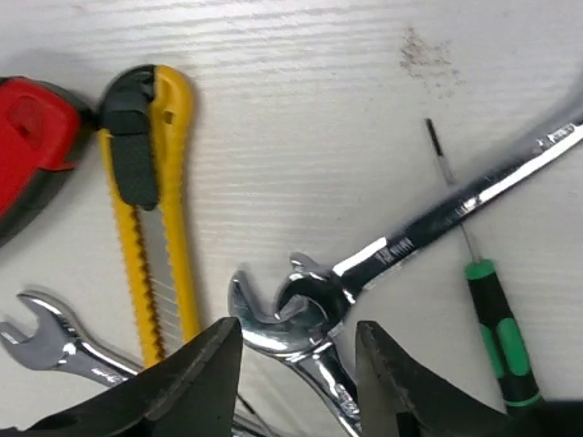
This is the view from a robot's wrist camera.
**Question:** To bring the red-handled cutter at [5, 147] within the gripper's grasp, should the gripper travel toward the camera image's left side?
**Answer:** Yes.

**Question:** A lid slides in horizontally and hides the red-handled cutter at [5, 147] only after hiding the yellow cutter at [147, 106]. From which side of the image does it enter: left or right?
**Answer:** Right.

